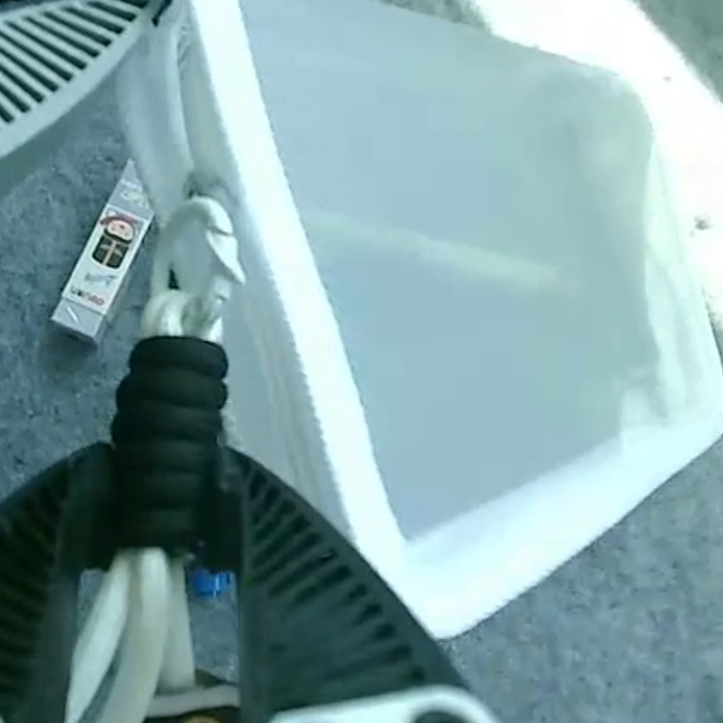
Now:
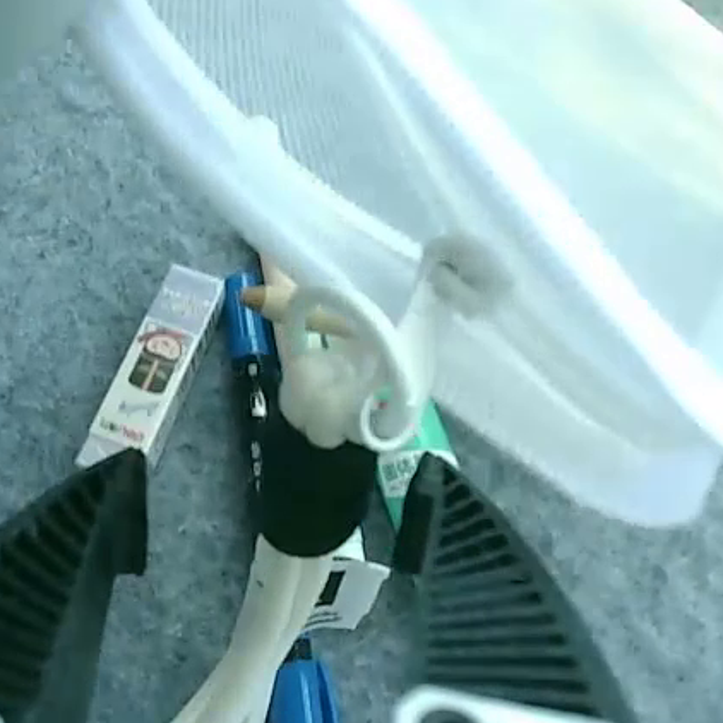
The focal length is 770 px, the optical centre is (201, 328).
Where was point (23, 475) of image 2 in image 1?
[9, 325]
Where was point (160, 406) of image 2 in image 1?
[116, 278]
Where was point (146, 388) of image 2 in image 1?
[106, 263]
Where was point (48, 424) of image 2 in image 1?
[29, 284]
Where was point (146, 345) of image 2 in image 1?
[107, 227]
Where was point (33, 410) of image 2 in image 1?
[16, 274]
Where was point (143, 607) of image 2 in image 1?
[102, 422]
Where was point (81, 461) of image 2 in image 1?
[55, 320]
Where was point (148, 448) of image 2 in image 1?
[106, 310]
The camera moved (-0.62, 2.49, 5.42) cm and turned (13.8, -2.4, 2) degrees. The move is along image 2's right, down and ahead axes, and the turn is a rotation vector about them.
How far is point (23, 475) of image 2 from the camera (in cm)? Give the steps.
Same point in image 1: (9, 325)
Lens distortion: small
Without the rotation = (9, 325) rotated by (-13.8, 2.4, -2) degrees = (41, 519)
Shift in y = 519 - 475 = 44 px
Pixels from centre = 519 - 328 = 191 px
Depth = (focal length · move down - pixels from centre · move ahead) / shift = (770 · 2.49 - 191 · 5.42) / 44 = (1917.3 - 1035.22) / 44 = 882.08 / 44 = 20.0 cm
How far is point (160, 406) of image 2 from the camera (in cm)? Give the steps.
Same point in image 1: (116, 278)
Lens distortion: small
Without the rotation = (116, 278) rotated by (-13.8, 2.4, -2) degrees = (149, 467)
Shift in y = 467 - 406 = 61 px
Pixels from centre = 467 - 328 = 139 px
Depth = (focal length · move down - pixels from centre · move ahead) / shift = (770 · 2.49 - 139 · 5.42) / 61 = (1917.3 - 753.38) / 61 = 1163.92 / 61 = 19.1 cm
